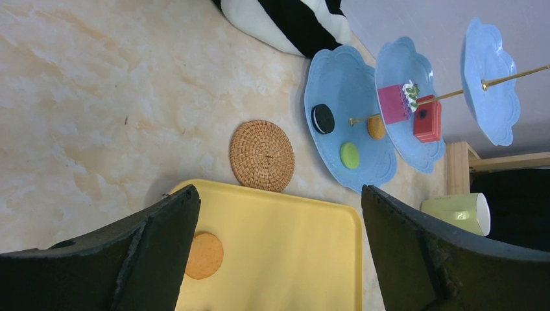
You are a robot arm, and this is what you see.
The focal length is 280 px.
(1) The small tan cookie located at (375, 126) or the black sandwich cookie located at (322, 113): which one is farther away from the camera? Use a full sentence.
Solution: Looking at the small tan cookie located at (375, 126) and the black sandwich cookie located at (322, 113), the one further back is the small tan cookie.
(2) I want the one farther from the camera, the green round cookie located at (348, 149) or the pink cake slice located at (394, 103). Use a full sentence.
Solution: Given the green round cookie located at (348, 149) and the pink cake slice located at (394, 103), the farther one from the lens is the green round cookie.
